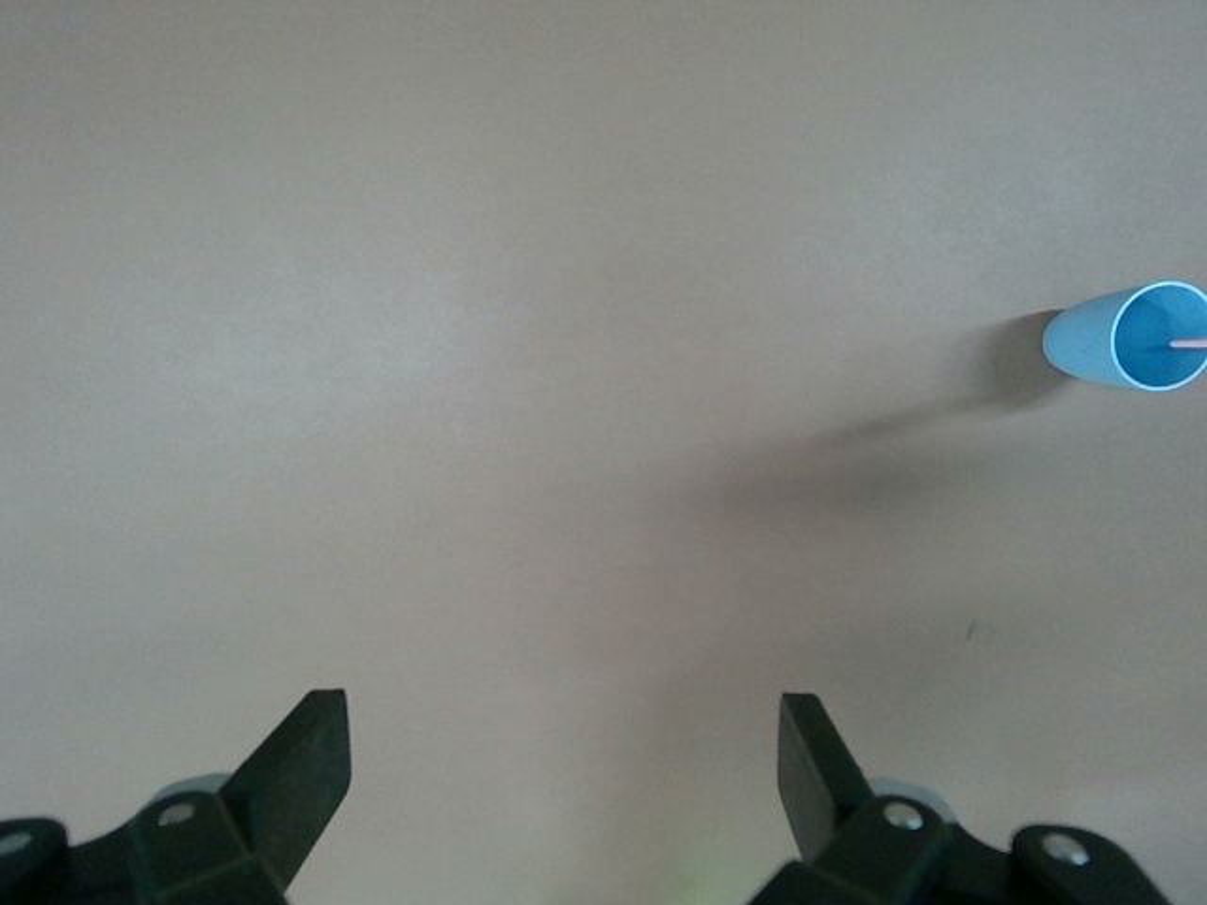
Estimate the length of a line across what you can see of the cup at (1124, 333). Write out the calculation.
Real span ≈ 7.0 cm
Opposite edges: (1124, 291), (1124, 387)
Apparent span = 387 - 291 = 96 px
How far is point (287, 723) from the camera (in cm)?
13.4
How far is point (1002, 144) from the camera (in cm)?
60.2
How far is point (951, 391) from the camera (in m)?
0.630
